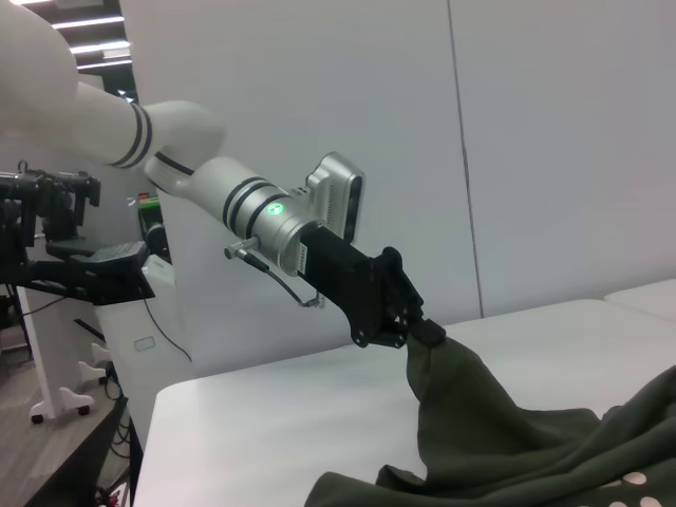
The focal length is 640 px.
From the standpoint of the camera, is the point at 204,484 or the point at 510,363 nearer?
the point at 204,484

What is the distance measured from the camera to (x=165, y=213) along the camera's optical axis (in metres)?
0.819

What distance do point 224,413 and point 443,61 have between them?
529 millimetres

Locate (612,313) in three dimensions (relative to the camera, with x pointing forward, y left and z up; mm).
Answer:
(838, -348, -73)

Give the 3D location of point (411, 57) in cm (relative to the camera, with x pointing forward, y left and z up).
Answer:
(84.8, -8.8, 26.3)

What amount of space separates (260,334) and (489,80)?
0.464 m

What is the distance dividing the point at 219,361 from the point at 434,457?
449mm

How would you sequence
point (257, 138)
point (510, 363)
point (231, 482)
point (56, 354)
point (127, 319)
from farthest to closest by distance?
point (56, 354) → point (127, 319) → point (257, 138) → point (510, 363) → point (231, 482)

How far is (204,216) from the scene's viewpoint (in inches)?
32.53

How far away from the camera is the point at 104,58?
16.135 feet

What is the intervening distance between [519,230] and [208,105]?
1.515ft

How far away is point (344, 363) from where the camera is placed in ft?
2.615

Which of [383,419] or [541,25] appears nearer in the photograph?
[383,419]

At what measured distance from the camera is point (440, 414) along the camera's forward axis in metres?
0.488

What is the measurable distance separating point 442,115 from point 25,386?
378.1 centimetres

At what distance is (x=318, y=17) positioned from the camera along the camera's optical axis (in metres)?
0.817

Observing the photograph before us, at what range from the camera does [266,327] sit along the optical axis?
2.839 feet

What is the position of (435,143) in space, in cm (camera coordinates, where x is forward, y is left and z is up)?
(87.5, -12.5, 15.5)

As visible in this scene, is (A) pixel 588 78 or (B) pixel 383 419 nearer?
(B) pixel 383 419

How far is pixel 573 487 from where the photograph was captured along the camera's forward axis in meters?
0.417

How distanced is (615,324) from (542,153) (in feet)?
0.865

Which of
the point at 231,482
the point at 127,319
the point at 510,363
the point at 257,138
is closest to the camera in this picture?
the point at 231,482

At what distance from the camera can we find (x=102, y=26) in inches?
192.11
